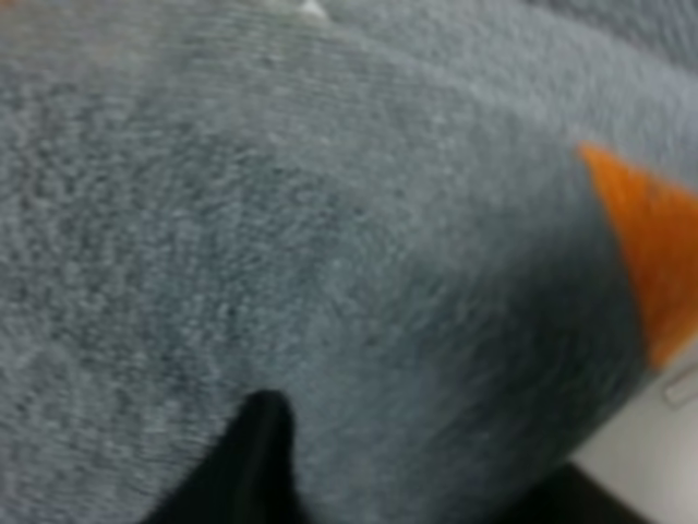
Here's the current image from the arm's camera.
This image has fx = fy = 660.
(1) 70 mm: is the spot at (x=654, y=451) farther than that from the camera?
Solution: Yes.
